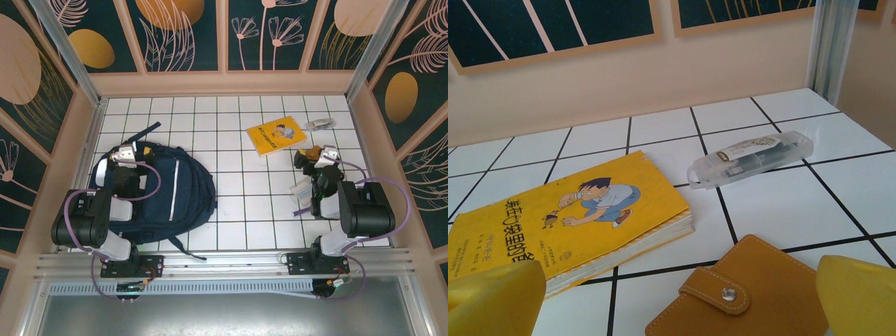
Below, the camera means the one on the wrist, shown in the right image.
Q1. What's the horizontal offset of the wallet located at (745, 283) from the tool tip in this view? In centimetres, please. Answer in a sentence.
A1. I'd say 4.6 cm right.

Q2. Ignoring left-right and up-down, how far ahead of the fingers along the tool axis is the wallet located at (745, 283)? In centimetres, please. Tell me briefly.
A2. 6.0 cm in the pointing direction.

Q3. Please tell me how far I should go up or down in the gripper's frame to center on the wallet located at (745, 283). In centimetres, please. Answer in a sentence.
A3. Offset is 7.3 cm down.

